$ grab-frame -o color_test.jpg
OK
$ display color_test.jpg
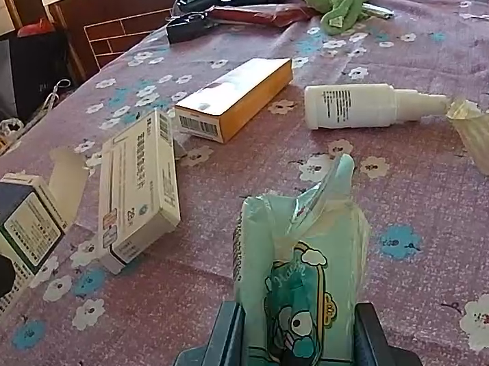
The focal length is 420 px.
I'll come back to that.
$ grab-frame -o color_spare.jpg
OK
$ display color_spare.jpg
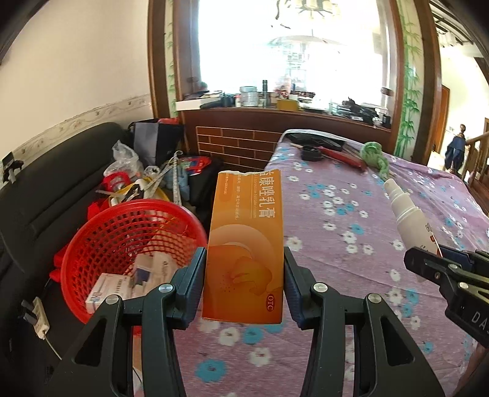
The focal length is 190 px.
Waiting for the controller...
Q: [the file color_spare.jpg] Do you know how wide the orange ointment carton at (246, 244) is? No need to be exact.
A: 4 cm.
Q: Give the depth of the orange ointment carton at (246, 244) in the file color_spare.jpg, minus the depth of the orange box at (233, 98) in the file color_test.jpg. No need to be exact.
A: -19 cm.
